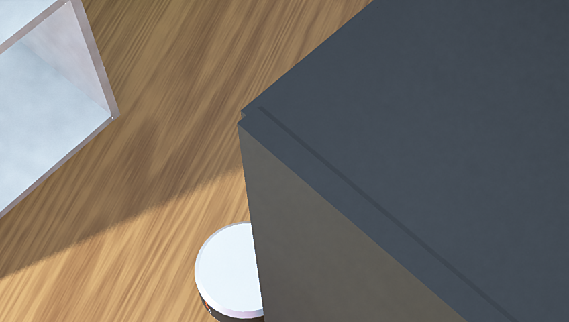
Estimate the camera's range to the spot at pixel column 241, row 251. Round it.
29 inches
Looking at this photo, what's the depth of the spot at pixel column 323, row 28? Round it.
35 inches
Please determine how far apart the spot at pixel column 288, row 127 and the spot at pixel column 323, row 28 are. Round it.
22 inches
Is the spot at pixel column 258, row 88 set back farther from the camera than the spot at pixel column 272, row 160?
Yes
Find the depth of the spot at pixel column 288, row 127. Round it.
14 inches
Can you tell how far the spot at pixel column 56, row 161 is from the camera? Round it.
32 inches
What is the distance between the camera and the spot at pixel column 366, row 154? Round it.
14 inches
Using depth, how far is the spot at pixel column 258, row 88 from the spot at pixel column 241, row 251? Round it.
7 inches
